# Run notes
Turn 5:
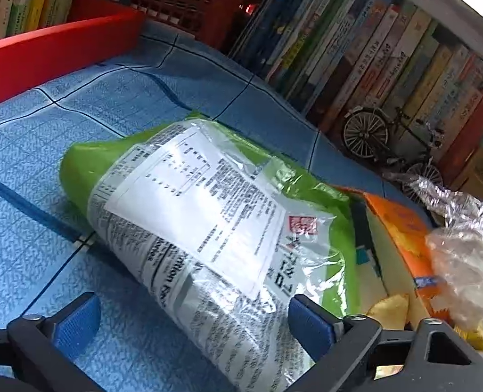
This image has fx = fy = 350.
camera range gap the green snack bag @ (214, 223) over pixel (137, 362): 3.5 cm
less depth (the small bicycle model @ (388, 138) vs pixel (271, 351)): pixel (271, 351)
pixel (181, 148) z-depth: 20.3 cm
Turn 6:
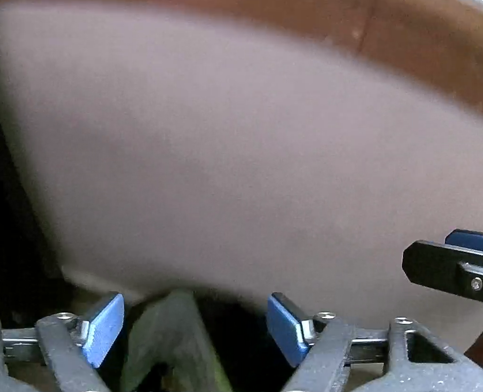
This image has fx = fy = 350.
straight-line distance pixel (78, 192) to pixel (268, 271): 25.9 cm
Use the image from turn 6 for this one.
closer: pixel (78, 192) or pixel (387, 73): pixel (387, 73)
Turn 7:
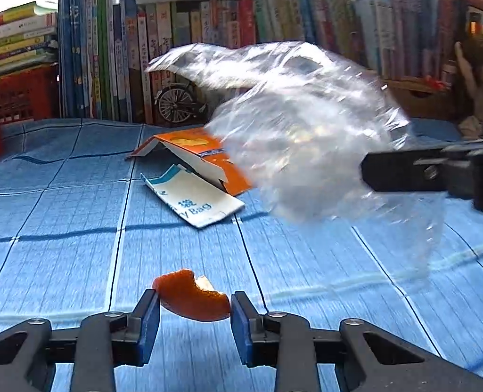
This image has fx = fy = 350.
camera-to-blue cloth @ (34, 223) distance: 31.3 cm
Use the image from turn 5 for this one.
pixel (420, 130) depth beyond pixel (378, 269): 19.3 cm
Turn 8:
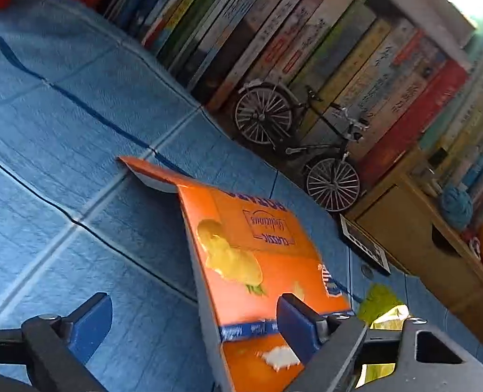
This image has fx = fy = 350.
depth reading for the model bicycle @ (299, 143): 38.3 cm
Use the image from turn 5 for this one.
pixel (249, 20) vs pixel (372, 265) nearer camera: pixel (372, 265)
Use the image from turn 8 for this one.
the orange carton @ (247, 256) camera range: 18.3 cm
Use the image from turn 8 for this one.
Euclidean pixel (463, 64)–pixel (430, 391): 37.1 cm
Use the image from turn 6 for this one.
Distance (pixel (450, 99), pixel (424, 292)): 26.8 cm
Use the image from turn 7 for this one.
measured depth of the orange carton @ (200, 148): 37.8 cm
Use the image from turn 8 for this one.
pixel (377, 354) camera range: 9.1 cm
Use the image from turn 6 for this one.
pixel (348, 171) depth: 28.6 cm
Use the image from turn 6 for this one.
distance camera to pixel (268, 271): 42.9 cm
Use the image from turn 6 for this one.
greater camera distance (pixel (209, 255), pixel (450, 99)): pixel (209, 255)
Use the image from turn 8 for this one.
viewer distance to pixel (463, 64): 30.9 cm
